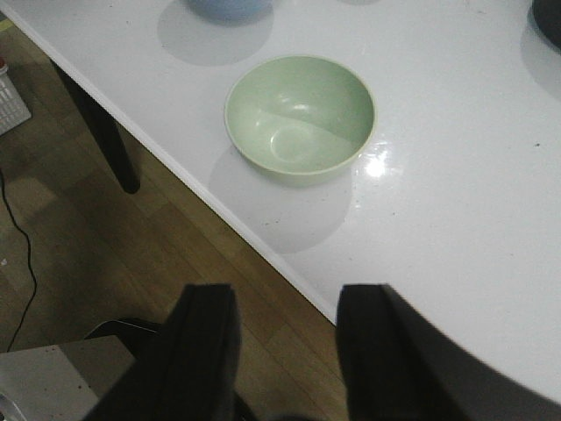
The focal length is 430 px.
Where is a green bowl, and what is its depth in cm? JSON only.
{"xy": [301, 117], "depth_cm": 43.4}
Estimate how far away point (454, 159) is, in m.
0.424
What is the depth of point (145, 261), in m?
1.136
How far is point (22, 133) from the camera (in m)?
1.327
